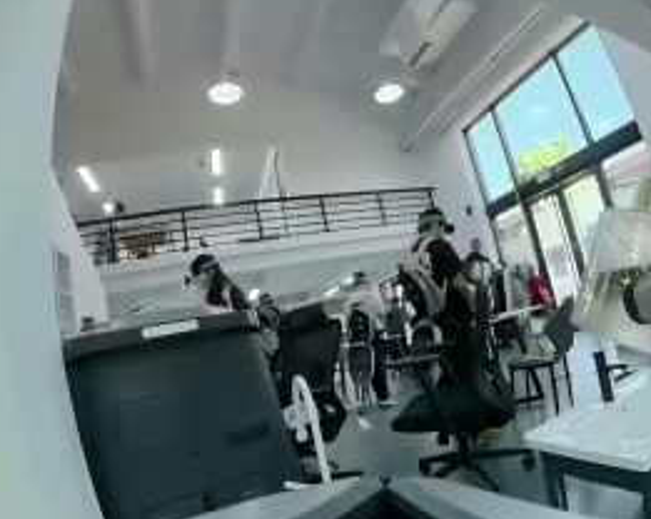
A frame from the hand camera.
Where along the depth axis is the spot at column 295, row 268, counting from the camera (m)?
Somewhere near 5.448 m.
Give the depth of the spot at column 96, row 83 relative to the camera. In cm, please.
That's 492.1 cm.
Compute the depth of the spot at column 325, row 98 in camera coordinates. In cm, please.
I'd say 603.7 cm.
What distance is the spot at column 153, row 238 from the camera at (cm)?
Roughly 524.8 cm.
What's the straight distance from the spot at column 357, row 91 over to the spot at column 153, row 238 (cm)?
About 384.0 cm.
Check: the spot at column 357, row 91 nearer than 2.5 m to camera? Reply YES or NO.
NO.
